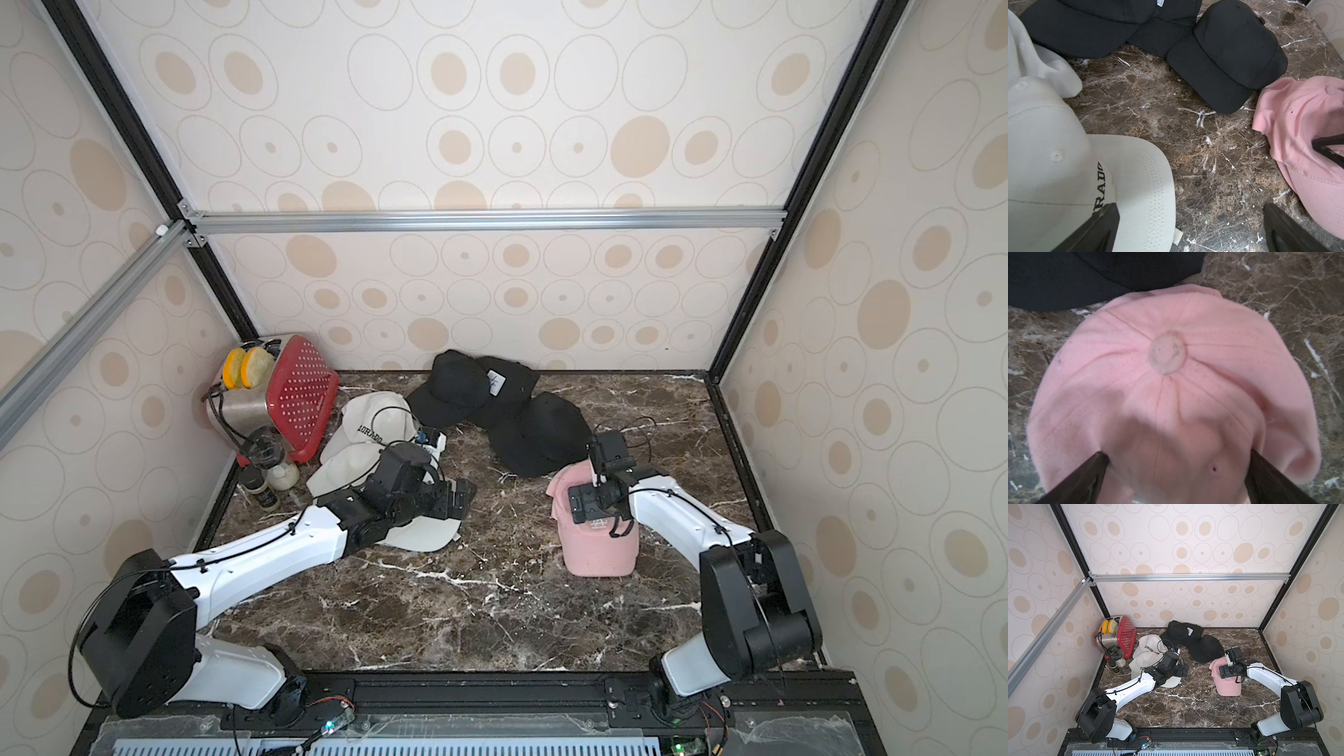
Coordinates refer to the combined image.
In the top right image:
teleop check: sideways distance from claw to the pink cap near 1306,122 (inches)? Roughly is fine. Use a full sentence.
Centering the tool tip on the pink cap near 1306,122 calls for a sideways translation of 7 in right.
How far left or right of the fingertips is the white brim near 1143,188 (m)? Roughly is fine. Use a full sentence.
Lining my fingers up with the white brim near 1143,188 takes a sideways move of 0.06 m left.
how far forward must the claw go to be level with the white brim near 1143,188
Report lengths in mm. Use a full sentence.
To be level with the white brim near 1143,188, the gripper must still advance 79 mm.
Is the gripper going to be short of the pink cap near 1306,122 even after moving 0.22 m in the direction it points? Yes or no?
no
